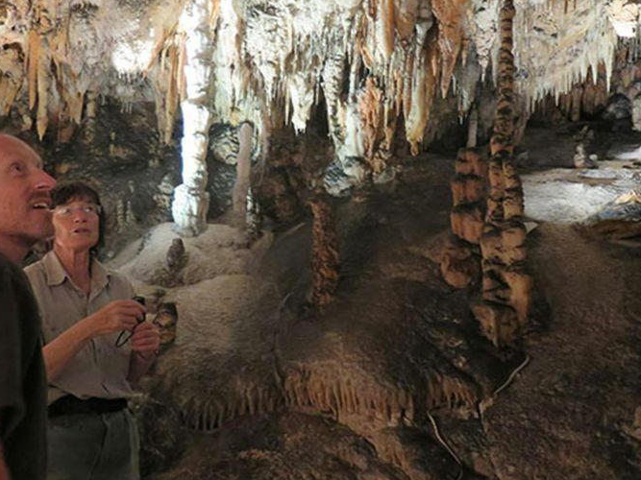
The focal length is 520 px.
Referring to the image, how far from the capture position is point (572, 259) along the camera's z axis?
21.6 feet

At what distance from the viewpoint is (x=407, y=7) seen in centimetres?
890

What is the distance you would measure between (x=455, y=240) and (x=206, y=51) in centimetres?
678

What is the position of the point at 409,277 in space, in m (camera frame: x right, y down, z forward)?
(1.18, 0.50, 6.84)

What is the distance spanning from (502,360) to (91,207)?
449cm

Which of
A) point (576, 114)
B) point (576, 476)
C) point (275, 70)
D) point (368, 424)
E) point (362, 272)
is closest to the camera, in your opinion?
point (576, 476)

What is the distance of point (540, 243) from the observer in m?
6.97

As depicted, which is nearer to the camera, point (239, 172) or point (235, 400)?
point (235, 400)

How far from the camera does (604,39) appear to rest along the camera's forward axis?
32.8 feet

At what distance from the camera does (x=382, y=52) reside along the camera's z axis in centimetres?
948

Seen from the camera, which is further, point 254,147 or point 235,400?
point 254,147

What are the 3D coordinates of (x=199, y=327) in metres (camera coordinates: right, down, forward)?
(-1.64, 1.19, 7.09)

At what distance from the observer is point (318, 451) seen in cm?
502

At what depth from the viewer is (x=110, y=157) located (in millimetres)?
12458

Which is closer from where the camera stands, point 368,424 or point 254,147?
point 368,424

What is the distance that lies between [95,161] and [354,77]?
6.38m

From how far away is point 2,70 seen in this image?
9690 millimetres

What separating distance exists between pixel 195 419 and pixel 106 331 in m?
4.16

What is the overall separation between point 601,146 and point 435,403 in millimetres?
10375

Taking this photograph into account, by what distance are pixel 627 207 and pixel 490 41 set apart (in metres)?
3.73

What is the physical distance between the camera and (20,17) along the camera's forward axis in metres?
8.08

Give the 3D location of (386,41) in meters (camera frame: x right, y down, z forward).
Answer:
(1.18, -3.53, 9.16)

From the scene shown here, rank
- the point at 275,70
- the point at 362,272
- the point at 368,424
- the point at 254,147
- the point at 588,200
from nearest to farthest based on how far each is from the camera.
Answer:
the point at 368,424
the point at 362,272
the point at 588,200
the point at 275,70
the point at 254,147
